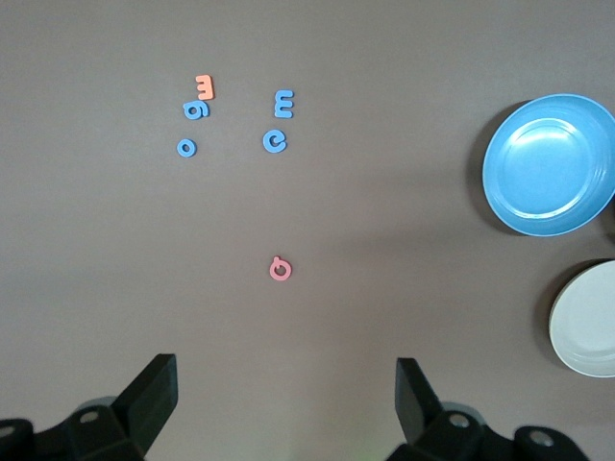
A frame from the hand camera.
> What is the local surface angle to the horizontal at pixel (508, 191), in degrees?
Roughly 3°.
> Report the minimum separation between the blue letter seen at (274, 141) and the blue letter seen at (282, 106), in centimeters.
Roughly 1.6 centimeters.
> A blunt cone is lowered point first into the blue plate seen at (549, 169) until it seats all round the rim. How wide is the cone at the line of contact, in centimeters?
Roughly 19.0 centimeters.
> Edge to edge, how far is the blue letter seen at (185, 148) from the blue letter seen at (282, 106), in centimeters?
Roughly 12.2 centimeters.
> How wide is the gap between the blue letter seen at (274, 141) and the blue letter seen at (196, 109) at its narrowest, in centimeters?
Roughly 8.3 centimeters.
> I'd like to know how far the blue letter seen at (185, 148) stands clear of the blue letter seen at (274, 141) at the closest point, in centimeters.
Roughly 9.4 centimeters.
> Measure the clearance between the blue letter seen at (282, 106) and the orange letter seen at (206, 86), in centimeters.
Roughly 8.4 centimeters.
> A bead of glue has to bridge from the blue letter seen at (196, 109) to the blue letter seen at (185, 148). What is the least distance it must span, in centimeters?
Roughly 2.8 centimeters.
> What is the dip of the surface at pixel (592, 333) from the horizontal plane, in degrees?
Roughly 1°.
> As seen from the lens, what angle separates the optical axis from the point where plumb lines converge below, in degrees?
Roughly 12°.
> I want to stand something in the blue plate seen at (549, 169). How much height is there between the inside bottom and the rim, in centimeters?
Roughly 1.8 centimeters.
